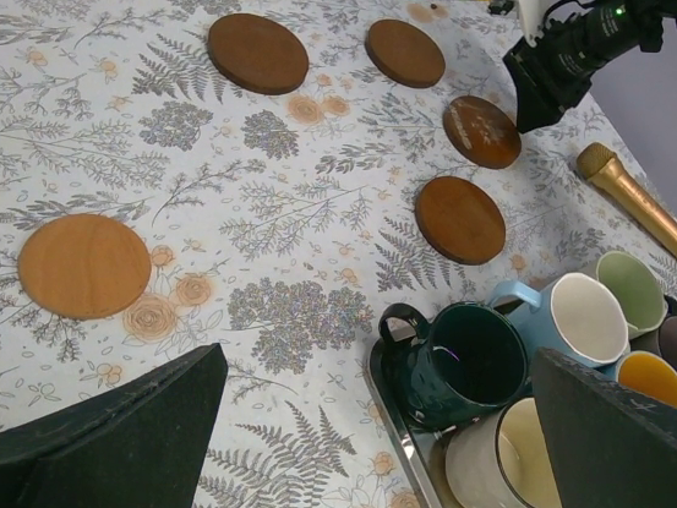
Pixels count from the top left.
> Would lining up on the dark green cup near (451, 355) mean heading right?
yes
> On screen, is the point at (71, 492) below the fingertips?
yes
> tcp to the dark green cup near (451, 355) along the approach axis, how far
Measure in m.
0.186 meters
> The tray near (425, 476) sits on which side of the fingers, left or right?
right
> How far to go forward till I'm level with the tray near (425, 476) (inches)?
3.2 inches
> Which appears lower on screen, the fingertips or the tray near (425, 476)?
the tray near (425, 476)
